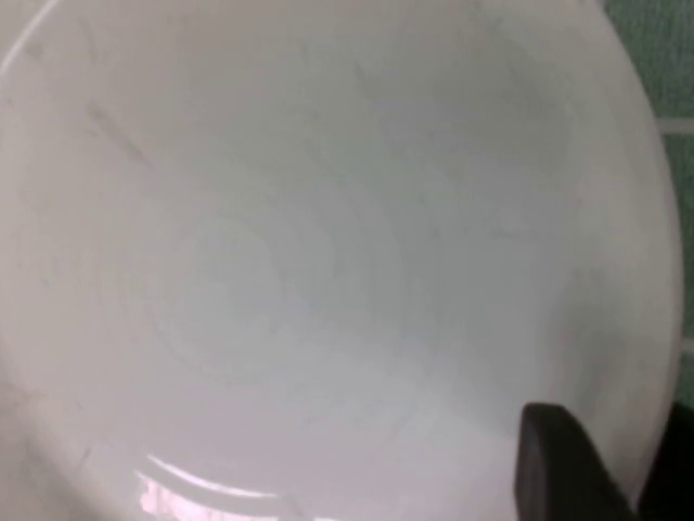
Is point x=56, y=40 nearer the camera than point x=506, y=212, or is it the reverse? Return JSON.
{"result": "point x=506, y=212"}
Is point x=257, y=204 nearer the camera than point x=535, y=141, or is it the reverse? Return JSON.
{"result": "point x=535, y=141"}
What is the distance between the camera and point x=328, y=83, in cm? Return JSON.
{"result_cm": 15.7}
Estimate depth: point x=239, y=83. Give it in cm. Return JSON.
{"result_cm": 16.6}
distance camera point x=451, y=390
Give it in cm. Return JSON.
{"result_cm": 15.4}
